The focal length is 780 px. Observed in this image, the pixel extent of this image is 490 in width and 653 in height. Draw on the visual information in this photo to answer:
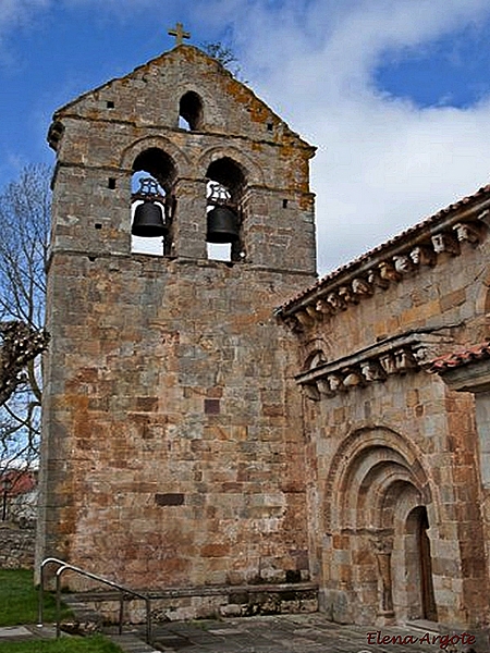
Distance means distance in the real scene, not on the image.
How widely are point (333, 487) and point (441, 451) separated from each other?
8.83 ft

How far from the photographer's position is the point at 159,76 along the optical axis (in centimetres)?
1270

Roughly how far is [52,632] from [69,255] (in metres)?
5.33

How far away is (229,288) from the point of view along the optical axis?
12.0 meters

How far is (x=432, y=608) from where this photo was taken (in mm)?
9516

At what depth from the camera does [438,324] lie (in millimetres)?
8898

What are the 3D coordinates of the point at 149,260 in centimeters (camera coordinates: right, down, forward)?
(-144, -100, 1174)

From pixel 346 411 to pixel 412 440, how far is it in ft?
5.20

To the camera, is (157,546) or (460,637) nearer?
(460,637)

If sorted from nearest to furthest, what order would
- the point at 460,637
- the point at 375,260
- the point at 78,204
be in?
the point at 460,637, the point at 375,260, the point at 78,204

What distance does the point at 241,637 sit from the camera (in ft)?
30.5

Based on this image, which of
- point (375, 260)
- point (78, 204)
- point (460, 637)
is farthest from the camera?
point (78, 204)

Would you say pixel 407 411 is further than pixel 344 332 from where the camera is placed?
No

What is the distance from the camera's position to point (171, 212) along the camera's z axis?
41.0ft

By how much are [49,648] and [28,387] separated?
32.1 feet

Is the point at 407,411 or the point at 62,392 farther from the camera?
the point at 62,392

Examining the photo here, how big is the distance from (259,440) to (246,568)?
6.07 feet

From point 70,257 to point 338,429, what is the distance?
4.58 m

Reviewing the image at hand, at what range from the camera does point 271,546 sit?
37.2ft

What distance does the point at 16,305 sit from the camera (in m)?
17.0

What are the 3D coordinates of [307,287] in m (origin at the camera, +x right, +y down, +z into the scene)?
(1.00, -0.61, 12.33)

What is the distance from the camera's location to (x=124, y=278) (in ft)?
37.9

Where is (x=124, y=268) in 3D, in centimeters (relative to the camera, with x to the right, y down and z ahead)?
(-179, -87, 1156)
